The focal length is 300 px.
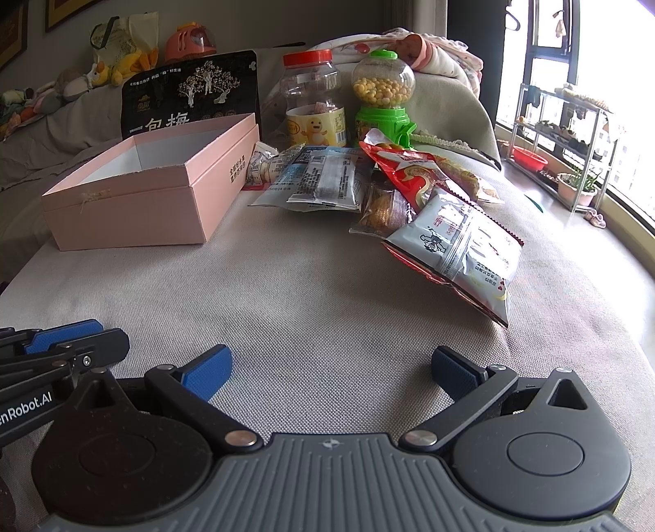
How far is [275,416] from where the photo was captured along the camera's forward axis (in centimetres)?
12.6

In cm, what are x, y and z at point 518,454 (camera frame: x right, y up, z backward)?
(3.6, -3.4, -4.3)

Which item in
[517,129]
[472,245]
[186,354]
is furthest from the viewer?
[517,129]

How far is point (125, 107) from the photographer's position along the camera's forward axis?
358 mm

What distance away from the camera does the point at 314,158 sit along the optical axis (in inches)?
10.50

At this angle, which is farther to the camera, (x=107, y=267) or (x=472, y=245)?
(x=107, y=267)

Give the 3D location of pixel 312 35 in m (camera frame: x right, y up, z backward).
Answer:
(-0.071, 0.920, -0.897)

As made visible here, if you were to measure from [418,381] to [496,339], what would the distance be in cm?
5.6

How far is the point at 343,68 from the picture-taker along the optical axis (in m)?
0.406

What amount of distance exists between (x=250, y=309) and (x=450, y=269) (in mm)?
117

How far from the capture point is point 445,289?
188 mm

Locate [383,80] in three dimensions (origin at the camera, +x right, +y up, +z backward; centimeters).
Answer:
(6.8, 25.8, -33.7)

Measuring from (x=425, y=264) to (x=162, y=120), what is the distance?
0.444 m

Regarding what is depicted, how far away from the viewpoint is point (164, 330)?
16.3 centimetres

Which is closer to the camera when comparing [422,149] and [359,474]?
[359,474]

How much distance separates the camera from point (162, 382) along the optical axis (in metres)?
0.073

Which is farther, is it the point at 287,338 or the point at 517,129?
the point at 517,129

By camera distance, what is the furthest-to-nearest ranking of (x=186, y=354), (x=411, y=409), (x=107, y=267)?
(x=107, y=267) → (x=186, y=354) → (x=411, y=409)

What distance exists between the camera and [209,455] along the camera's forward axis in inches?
1.85

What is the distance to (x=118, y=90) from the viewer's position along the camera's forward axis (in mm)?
789

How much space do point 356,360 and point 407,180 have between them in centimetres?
14.9

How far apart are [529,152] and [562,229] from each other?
1109 millimetres

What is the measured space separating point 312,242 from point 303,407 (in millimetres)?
132
